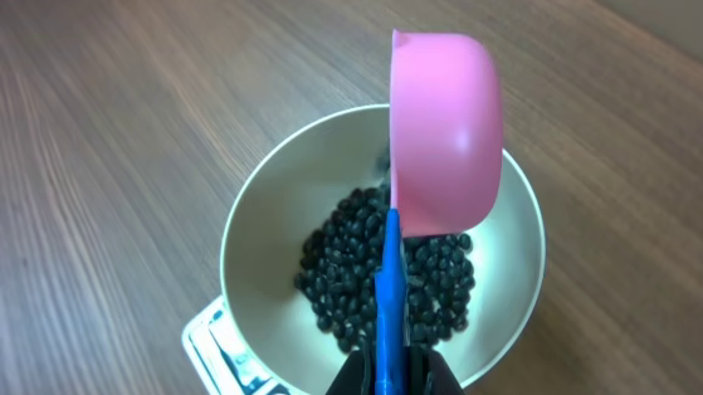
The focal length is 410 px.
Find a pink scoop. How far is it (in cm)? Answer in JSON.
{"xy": [445, 123], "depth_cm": 12.3}
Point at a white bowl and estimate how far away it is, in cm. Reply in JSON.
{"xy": [320, 164], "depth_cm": 26.2}
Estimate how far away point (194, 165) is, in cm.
37.4
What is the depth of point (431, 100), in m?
0.124
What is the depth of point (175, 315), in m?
0.316
